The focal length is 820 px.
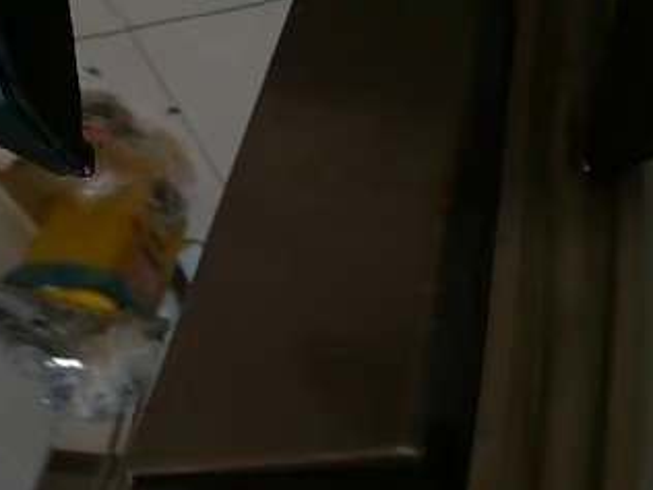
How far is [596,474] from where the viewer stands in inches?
3.57

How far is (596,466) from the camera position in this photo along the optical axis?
0.299 feet

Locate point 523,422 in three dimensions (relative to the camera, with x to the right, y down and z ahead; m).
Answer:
(0.022, 0.020, 0.093)

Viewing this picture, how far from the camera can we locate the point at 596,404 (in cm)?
9.4

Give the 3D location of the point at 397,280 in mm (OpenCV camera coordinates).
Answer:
(8, 4, 93)

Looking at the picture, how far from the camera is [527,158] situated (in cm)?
10.9

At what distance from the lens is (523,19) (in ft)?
0.389

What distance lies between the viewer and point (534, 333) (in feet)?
0.321

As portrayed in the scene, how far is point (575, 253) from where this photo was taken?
0.337ft

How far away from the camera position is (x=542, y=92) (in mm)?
112

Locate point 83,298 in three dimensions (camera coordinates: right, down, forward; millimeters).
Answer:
(-262, 58, 863)

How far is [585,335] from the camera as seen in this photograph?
0.097m
